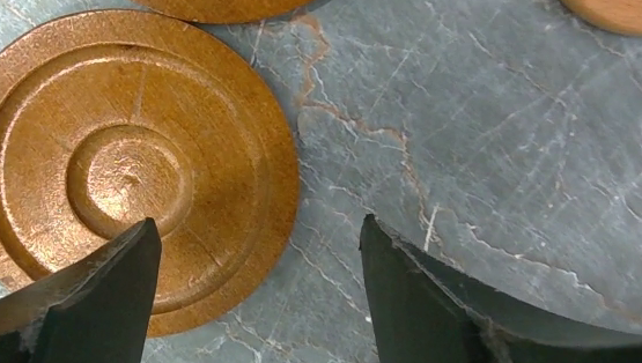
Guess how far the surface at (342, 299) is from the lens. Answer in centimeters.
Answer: The camera is 19.0 cm from the surface at (342, 299).
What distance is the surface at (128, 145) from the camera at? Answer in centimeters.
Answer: Its depth is about 15.7 cm.
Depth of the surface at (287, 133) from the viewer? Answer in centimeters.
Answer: It's roughly 16.2 cm from the lens.
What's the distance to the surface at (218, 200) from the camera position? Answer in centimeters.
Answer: It's 16.6 cm away.
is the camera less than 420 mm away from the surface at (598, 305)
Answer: yes
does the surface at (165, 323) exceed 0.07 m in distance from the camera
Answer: yes
